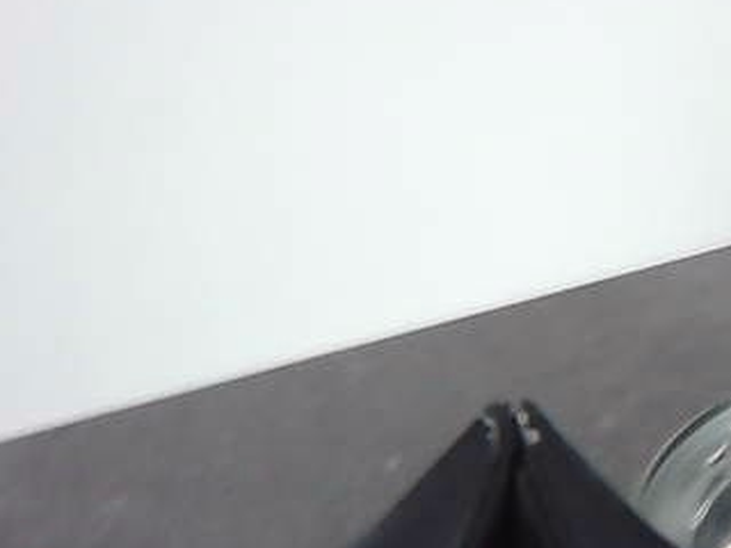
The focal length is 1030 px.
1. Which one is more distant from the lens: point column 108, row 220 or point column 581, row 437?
point column 108, row 220
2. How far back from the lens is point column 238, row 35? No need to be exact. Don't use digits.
seventy-eight centimetres
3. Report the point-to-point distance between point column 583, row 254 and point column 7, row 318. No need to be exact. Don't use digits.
forty-six centimetres
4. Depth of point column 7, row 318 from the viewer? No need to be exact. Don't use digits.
eighty-four centimetres
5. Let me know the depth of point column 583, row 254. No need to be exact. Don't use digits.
eighty-eight centimetres
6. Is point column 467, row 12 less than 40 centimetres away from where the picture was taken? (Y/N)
N
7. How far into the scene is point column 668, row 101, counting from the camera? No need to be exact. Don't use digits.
eighty-four centimetres
